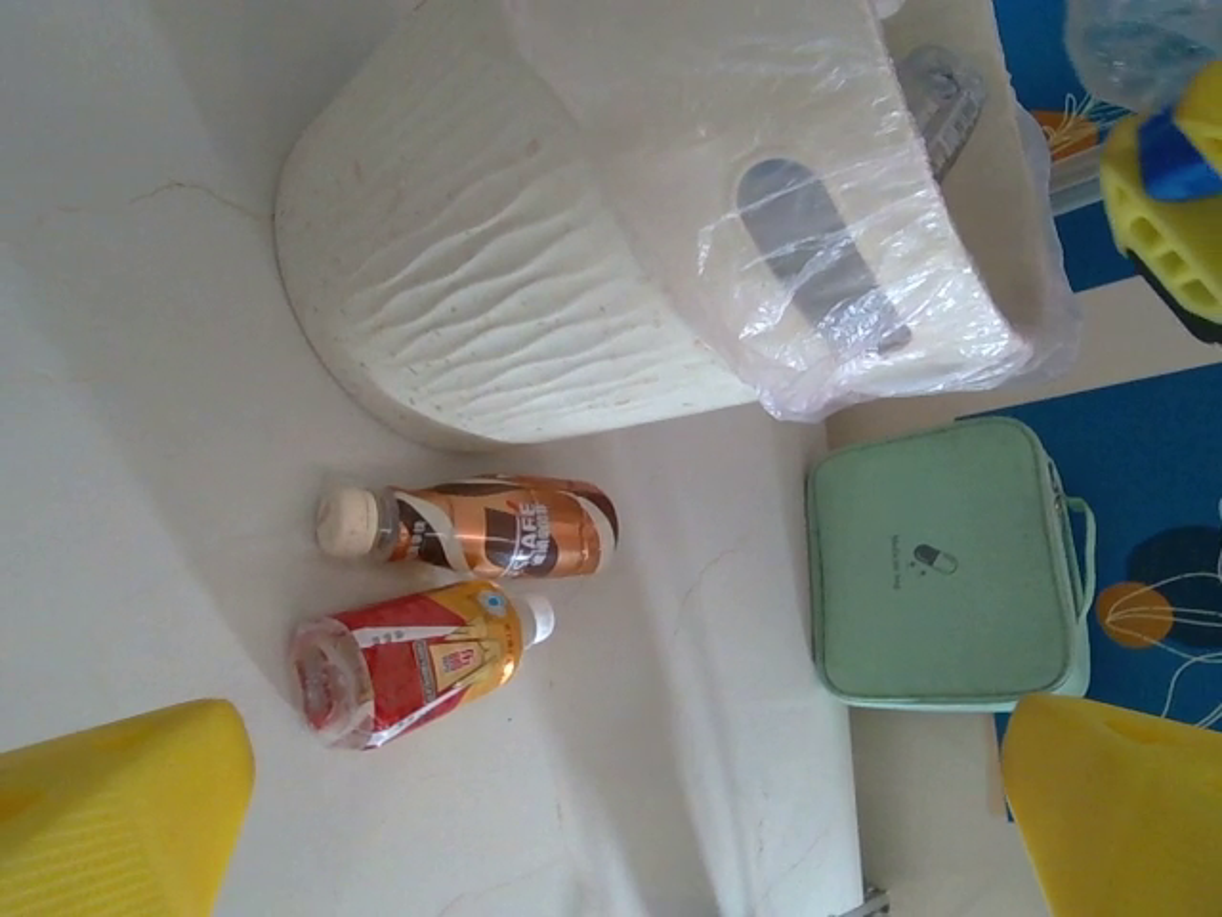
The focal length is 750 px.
7 centimetres: is the brown-labelled bottle near 487,530 wider than that?
1) No 2) Yes
1
How long is the brown-labelled bottle near 487,530, measured along its longest visible side?
1) 5 centimetres 2) 30 centimetres 3) 9 centimetres 4) 16 centimetres
4
Looking at this photo, what's the depth of the red-labelled bottle near 409,663?
1) 16 centimetres 2) 32 centimetres 3) 63 centimetres
2
